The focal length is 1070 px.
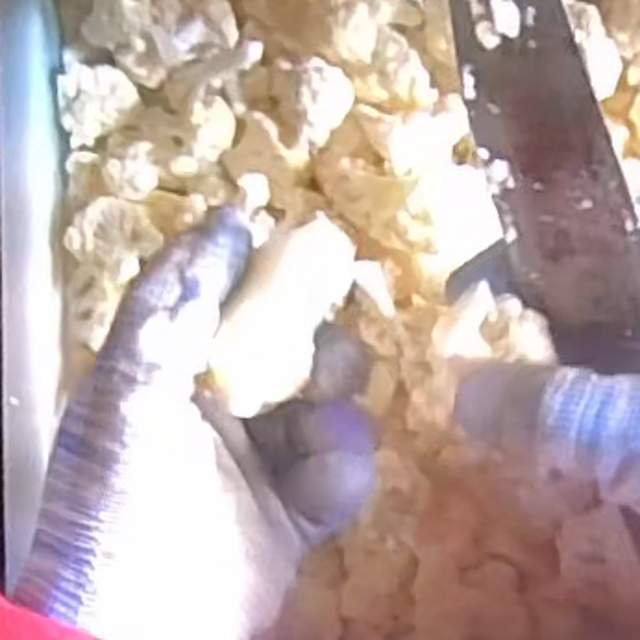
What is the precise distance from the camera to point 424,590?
0.39 metres

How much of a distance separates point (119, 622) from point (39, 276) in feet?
0.63

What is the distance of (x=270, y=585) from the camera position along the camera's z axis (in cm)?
27.5

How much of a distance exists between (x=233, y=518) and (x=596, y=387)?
3.65 inches

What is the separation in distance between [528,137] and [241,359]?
8.6cm

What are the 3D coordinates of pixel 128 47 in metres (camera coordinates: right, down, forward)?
(-0.074, -0.105, 0.419)

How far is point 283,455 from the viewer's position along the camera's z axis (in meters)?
0.30

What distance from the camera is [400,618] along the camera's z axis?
1.322ft

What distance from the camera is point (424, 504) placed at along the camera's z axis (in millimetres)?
392

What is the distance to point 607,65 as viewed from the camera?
402 mm

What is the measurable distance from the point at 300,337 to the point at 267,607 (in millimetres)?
71

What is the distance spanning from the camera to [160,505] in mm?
250

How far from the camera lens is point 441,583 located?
39.3 centimetres

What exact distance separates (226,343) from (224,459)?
0.03 meters

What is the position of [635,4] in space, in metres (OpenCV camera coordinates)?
(0.114, -0.114, 0.397)

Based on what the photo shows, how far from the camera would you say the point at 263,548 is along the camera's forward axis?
27.1 centimetres

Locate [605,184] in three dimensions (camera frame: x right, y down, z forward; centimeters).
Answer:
(6.4, -3.0, 24.2)

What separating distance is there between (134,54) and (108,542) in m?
0.24
